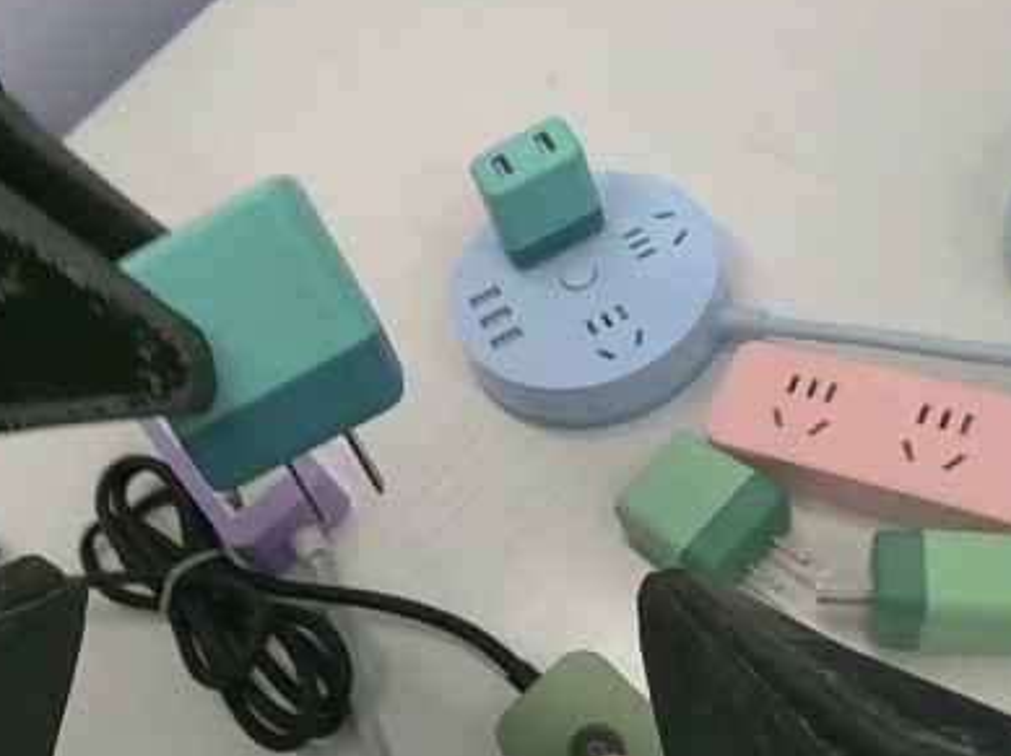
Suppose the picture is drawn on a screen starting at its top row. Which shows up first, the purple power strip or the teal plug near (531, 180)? the teal plug
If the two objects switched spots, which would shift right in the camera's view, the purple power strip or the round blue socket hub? the purple power strip
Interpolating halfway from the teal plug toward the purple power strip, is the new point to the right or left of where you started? left
